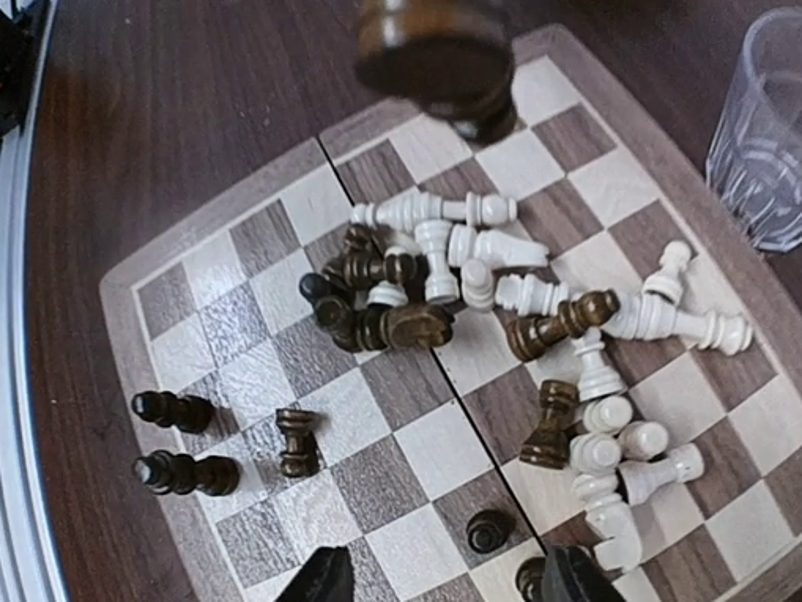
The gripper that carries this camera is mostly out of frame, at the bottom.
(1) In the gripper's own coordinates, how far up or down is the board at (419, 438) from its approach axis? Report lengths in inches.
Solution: down by 1.8
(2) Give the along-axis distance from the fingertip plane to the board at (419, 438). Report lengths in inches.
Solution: 3.8
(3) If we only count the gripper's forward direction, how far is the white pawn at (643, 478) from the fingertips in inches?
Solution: 2.6
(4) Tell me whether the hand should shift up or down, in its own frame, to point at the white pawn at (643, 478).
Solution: down
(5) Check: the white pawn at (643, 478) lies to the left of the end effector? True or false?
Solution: False.
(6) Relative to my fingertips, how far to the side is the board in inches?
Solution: left by 0.4
